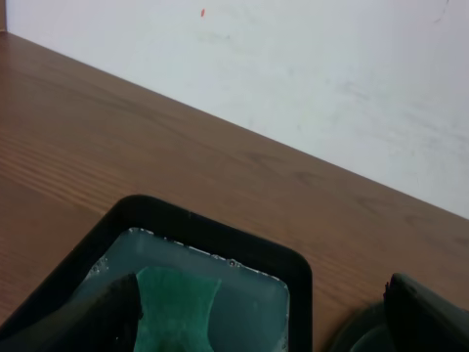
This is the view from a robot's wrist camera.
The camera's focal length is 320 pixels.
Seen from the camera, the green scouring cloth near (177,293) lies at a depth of 266 mm.
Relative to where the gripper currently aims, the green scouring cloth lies 72 mm left and 134 mm down.
